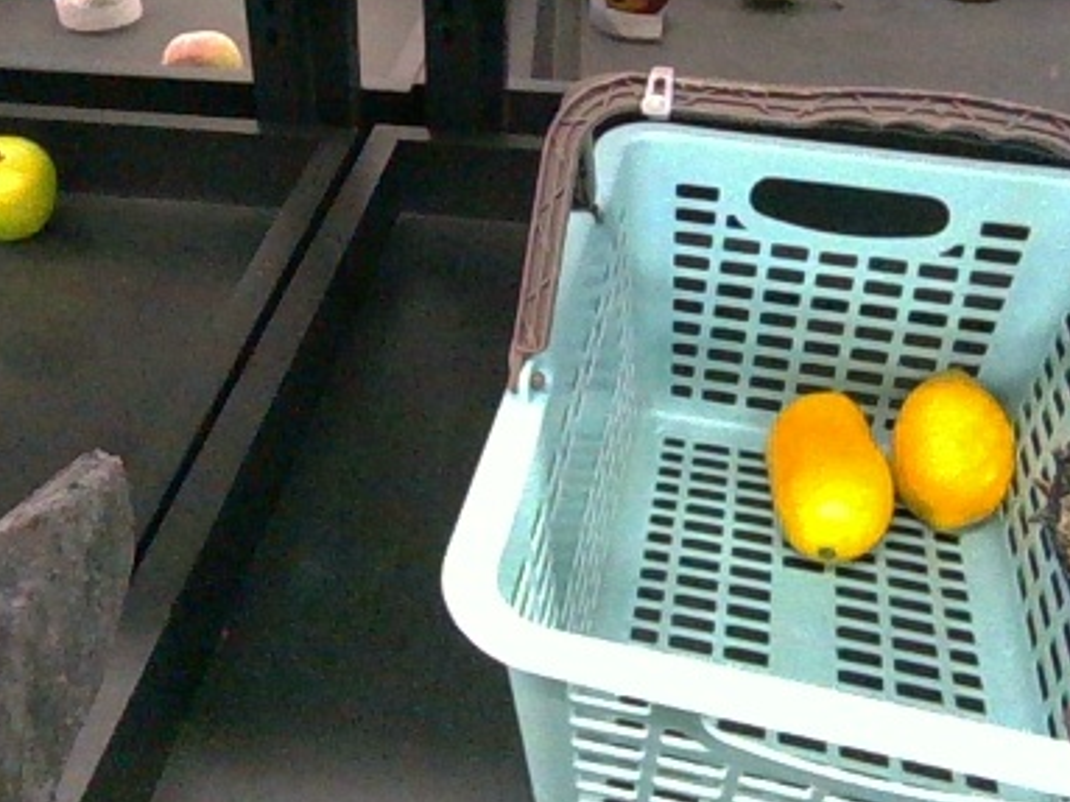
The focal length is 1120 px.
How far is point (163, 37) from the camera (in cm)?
130.5
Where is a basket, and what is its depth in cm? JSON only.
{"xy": [498, 568], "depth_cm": 37.1}
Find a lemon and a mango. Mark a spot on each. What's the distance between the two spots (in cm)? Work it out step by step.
Lemon: at (954, 448), depth ≈ 60.3 cm
Mango: at (828, 476), depth ≈ 59.3 cm
Gap in the image plane ≈ 7.3 cm
Depth gap = 60.3 − 59.3 = 1.0 cm
Straight-line distance = √(gap in the image plane² + depth gap²) = √(7.3² + 1.0²) = 7.4 cm
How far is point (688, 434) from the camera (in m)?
0.69
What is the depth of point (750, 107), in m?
0.42
